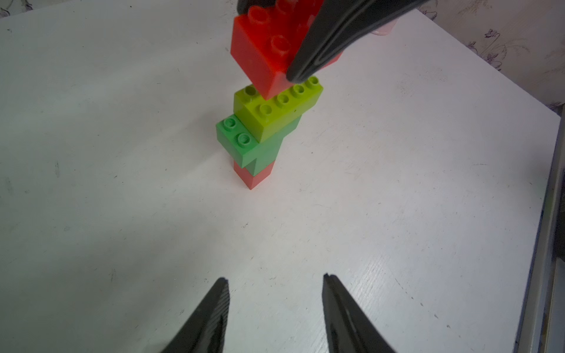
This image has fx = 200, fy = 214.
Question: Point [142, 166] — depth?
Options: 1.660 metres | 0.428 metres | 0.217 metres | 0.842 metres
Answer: 0.217 metres

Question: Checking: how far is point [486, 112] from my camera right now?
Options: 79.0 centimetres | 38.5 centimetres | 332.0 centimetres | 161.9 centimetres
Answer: 38.5 centimetres

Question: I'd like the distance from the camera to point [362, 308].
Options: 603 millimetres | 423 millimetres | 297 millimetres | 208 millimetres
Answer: 208 millimetres

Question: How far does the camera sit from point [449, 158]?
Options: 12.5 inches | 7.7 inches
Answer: 12.5 inches

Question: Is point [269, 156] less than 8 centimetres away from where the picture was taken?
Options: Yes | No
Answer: No

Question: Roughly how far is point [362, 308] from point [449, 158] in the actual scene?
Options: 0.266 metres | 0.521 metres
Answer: 0.266 metres

